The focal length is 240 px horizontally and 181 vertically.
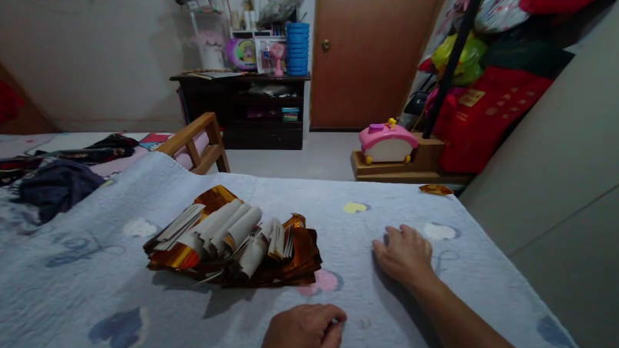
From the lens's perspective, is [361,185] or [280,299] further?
[361,185]

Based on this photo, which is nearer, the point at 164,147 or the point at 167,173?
the point at 167,173

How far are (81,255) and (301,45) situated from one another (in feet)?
5.583

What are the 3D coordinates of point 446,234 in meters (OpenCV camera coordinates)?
(0.275, 0.164, 0.494)

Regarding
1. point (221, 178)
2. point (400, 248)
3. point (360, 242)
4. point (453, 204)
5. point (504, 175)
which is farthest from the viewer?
point (504, 175)

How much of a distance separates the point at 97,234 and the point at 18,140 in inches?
49.92

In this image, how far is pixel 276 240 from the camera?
13.29 inches

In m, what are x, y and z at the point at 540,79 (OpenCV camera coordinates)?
(0.719, -0.389, 0.848)

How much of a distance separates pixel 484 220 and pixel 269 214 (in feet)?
3.154

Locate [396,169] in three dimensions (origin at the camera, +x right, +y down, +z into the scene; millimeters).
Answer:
(408, -25, 1181)

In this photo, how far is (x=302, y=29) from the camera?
148.0 centimetres

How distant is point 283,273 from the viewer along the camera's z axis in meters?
0.356

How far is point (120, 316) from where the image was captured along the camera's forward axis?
11.85 inches

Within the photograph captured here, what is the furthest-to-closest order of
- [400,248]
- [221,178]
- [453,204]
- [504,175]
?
[504,175], [221,178], [453,204], [400,248]

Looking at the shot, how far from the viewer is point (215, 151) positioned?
1.059 m

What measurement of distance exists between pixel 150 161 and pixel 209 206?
279 millimetres

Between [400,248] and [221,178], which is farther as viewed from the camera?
[221,178]

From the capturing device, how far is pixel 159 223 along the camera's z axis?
0.504 meters

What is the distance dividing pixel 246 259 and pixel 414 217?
0.388 meters

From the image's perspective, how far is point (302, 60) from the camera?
5.220 ft

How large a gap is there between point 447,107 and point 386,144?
0.945 ft

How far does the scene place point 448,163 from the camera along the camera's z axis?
3.599 ft

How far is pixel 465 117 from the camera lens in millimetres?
1017
